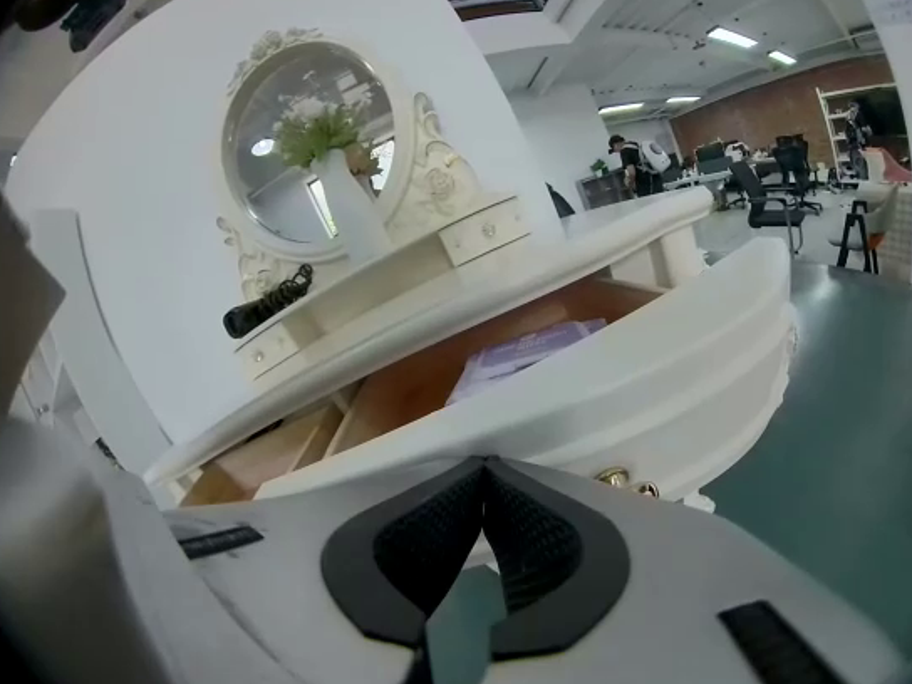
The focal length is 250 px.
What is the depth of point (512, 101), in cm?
289.5
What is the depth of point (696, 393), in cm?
10.7
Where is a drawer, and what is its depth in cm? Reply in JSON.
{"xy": [493, 227], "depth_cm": 45.8}
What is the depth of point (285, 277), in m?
0.523
